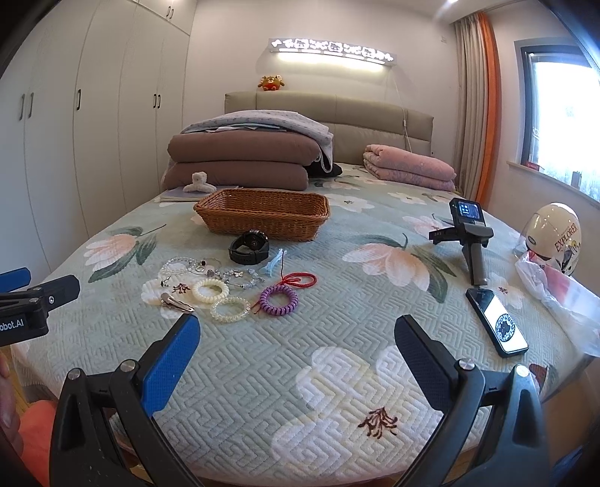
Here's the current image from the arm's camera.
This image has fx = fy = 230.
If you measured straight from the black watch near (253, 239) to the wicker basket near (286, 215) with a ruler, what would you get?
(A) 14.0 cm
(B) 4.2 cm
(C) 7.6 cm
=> (C)
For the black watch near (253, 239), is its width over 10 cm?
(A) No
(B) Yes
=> (A)
